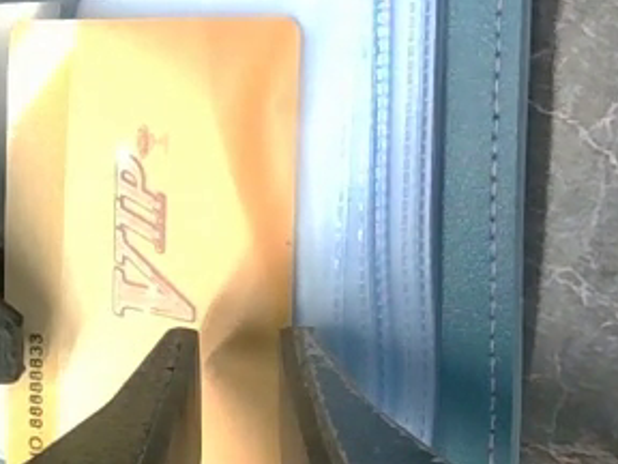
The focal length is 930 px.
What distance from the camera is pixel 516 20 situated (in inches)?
5.41

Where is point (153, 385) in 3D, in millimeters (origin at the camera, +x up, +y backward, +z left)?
(-19, -113, 19)

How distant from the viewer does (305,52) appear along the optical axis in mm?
146

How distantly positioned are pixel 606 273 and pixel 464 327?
2.2cm

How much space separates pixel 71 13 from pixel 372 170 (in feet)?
0.210

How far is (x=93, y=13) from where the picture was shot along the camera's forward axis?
163 mm

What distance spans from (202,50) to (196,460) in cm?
6.5

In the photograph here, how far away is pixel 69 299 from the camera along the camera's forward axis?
164mm

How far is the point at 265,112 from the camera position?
0.149m

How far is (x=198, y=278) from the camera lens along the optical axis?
0.156m

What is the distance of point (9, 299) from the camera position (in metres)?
0.167

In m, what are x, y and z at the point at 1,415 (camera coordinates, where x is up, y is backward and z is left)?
(-0.037, -0.182, 0.062)

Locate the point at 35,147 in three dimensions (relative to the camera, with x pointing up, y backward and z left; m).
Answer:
(0.015, -0.163, 0.049)

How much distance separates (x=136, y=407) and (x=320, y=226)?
2.05 inches

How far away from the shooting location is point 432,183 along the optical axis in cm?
14.0

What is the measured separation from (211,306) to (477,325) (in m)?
0.044

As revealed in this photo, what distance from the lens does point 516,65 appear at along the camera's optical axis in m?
0.138

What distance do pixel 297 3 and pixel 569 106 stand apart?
1.75 inches
